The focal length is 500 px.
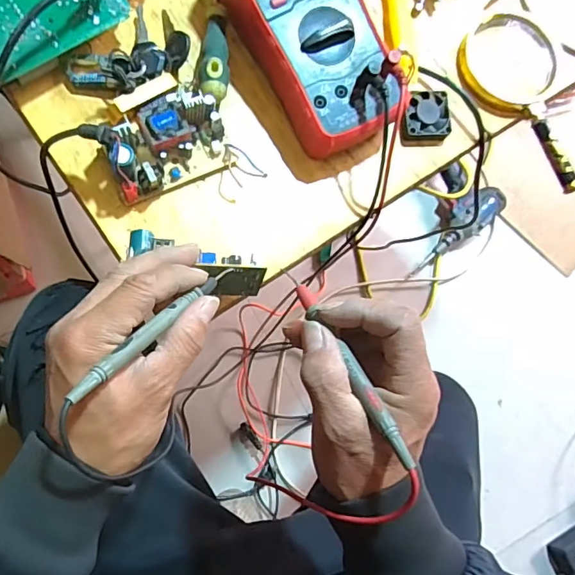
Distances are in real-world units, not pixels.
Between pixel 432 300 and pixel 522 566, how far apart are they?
53.4 cm

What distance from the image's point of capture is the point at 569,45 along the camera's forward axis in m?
0.53

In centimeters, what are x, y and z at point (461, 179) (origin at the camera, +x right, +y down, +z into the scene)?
(32.7, -20.2, 104.2)

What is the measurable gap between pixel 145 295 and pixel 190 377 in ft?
2.09

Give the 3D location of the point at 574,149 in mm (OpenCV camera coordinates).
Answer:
(603, -286, 1191)

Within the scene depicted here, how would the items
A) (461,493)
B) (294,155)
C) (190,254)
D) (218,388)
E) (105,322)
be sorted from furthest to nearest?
1. (218,388)
2. (461,493)
3. (294,155)
4. (190,254)
5. (105,322)

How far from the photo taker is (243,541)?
441mm

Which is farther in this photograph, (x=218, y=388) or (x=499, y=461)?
(x=499, y=461)

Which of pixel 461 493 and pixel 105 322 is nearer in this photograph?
pixel 105 322

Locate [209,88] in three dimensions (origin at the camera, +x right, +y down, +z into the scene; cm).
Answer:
(-6.2, -15.2, 40.0)

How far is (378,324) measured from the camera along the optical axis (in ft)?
0.95

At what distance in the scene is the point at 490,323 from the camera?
1075 millimetres

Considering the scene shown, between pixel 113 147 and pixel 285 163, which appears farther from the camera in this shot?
pixel 285 163

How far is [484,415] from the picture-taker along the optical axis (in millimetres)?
1038

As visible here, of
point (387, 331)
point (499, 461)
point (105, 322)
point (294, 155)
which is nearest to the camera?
point (105, 322)

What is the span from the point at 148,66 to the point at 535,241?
0.95 meters

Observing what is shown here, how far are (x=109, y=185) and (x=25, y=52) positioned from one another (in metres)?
0.11

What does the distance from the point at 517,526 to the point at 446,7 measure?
90.5cm

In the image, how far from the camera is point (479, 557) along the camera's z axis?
0.32 m

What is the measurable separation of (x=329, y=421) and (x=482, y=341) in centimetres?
87.3

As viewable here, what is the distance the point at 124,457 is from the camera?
260 mm

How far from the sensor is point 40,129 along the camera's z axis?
0.38 meters

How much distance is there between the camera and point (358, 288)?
1.01 metres
